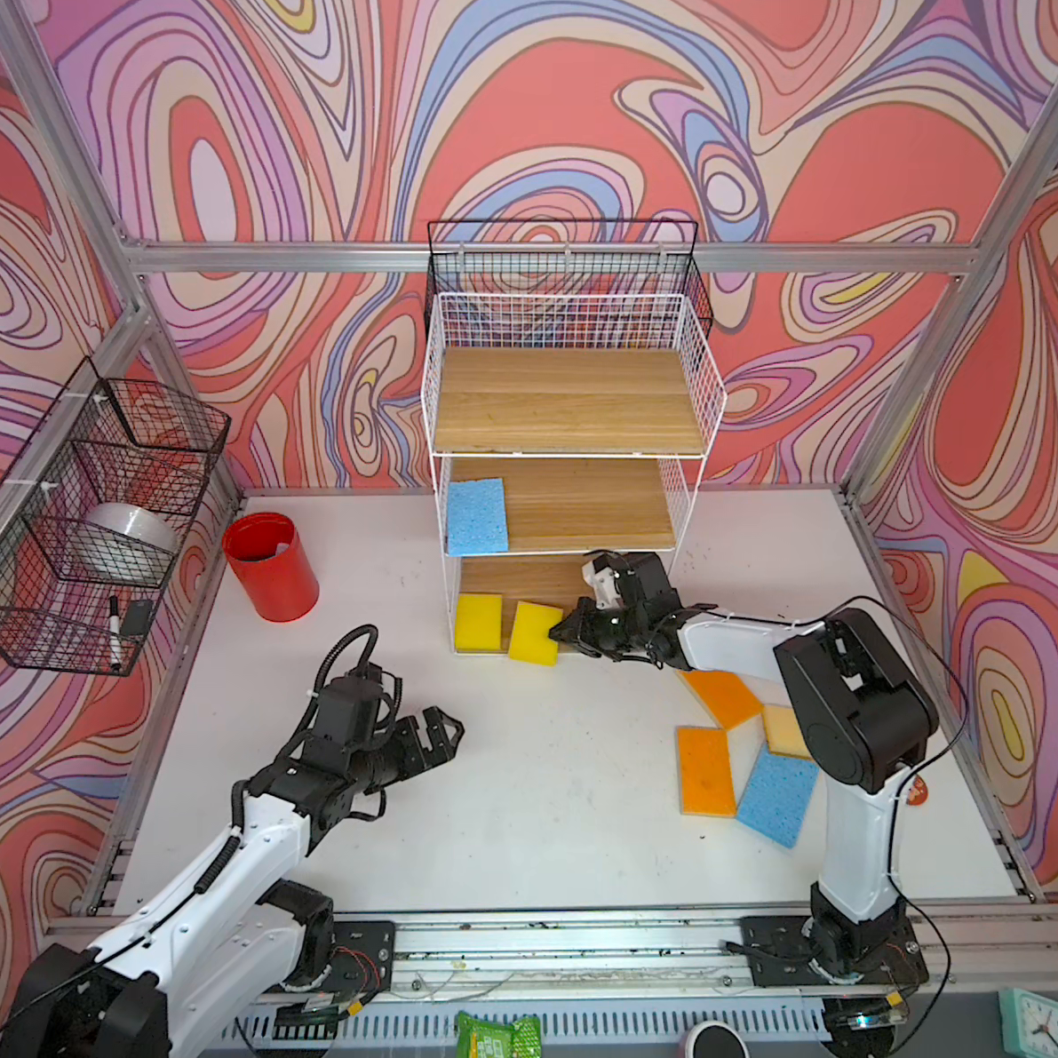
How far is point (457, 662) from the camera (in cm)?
100.2
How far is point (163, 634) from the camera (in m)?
1.03
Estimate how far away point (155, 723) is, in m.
0.98
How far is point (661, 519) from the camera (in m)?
0.85
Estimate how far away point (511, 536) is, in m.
0.84
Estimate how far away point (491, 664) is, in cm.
99.7
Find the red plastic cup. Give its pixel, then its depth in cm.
(269, 560), 94.0 cm
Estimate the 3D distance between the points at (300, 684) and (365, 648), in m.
0.10
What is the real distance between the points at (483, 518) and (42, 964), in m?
0.59
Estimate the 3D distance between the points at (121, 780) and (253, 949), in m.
0.48
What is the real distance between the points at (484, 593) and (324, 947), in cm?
52.8
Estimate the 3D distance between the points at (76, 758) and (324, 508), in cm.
60.2
